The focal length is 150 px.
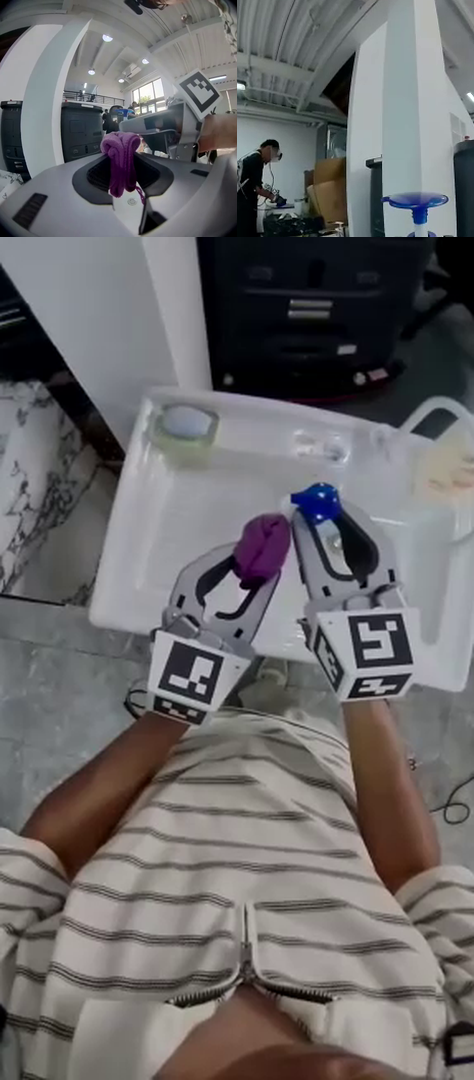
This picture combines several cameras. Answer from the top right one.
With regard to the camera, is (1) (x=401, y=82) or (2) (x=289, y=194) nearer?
(1) (x=401, y=82)

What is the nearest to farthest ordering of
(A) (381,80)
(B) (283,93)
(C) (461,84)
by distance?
(A) (381,80), (B) (283,93), (C) (461,84)

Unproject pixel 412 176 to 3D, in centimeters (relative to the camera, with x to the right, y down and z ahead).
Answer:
(17.8, 18.8, 46.2)

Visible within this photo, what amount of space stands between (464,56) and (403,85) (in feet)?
19.823

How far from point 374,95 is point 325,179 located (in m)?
0.969

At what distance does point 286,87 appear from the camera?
3360mm

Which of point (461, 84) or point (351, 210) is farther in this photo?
point (461, 84)

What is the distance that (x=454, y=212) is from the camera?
463 millimetres

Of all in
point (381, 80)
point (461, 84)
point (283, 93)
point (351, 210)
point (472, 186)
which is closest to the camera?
point (472, 186)

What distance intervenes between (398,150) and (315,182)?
1.102 m

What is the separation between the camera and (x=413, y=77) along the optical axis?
0.581 metres

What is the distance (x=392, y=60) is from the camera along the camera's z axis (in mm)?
733

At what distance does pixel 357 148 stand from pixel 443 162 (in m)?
1.001

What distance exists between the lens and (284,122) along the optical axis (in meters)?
4.058

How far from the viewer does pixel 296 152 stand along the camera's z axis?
12.910 feet

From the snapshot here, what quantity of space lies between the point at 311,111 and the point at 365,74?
232.5 cm

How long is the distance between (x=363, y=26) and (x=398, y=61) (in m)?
1.192

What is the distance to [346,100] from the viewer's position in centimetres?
310.0

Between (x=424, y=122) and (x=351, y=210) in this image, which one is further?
(x=351, y=210)

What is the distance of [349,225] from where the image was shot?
4.015 ft

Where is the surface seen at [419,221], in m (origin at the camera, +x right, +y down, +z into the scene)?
(0.037, 0.065, 0.078)

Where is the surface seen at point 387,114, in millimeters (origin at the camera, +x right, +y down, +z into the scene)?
(131, -22, 659)

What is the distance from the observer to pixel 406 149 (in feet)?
1.692
